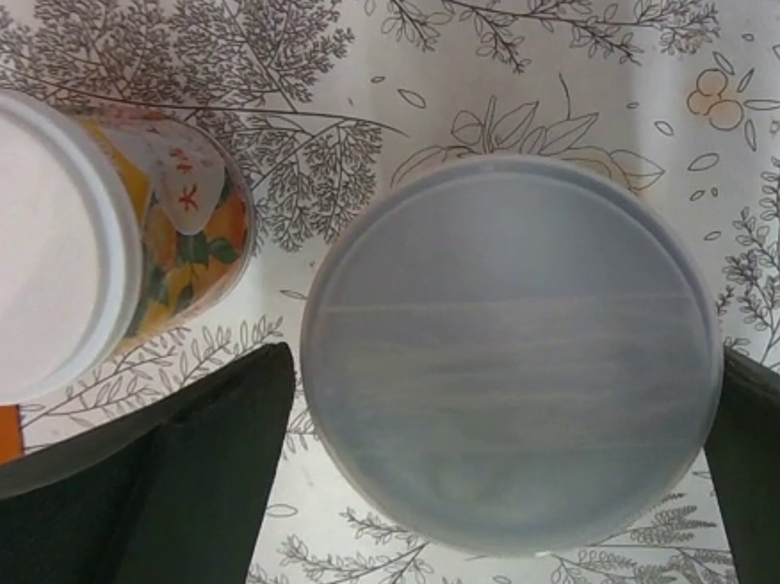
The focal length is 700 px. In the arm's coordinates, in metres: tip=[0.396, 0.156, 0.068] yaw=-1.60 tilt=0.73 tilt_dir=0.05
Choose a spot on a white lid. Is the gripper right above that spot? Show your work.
White lid: pixel (29, 228)
Going straight down, the gripper lands at: (492, 358)
Offset right in the image: about -0.090 m
Offset up in the image: about 0.029 m
Image right, in the arm's axes = (cos(yaw), sin(yaw)) = (cos(-1.60), sin(-1.60)) = (-0.029, -1.000)
Image up, in the arm's axes = (-sin(yaw), cos(yaw)) = (1.000, -0.029)
Move = offset right * image right + offset up * image up = -0.090 * (-0.029, -1.000) + 0.029 * (1.000, -0.029) = (0.032, 0.089) m
Target = tip + move = (0.396, 0.156) + (0.032, 0.089) = (0.428, 0.245) m
Distance to move = sqrt(0.032^2 + 0.089^2) = 0.095 m
Lined up (within 0.02 m)? 0.095 >= 0.02, so no
